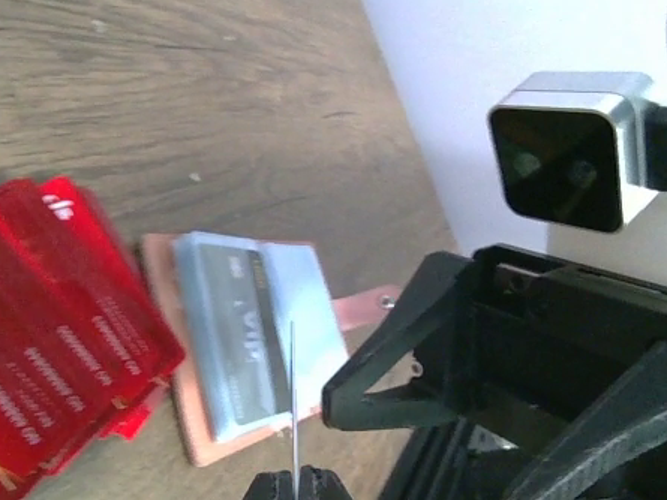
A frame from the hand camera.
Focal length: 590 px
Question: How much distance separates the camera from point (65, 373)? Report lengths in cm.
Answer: 19.0

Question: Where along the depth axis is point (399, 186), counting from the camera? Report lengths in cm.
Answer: 59.9

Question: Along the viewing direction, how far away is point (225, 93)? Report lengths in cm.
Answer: 36.8

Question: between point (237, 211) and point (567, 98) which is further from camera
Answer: point (237, 211)

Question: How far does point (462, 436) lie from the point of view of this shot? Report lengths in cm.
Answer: 50.4

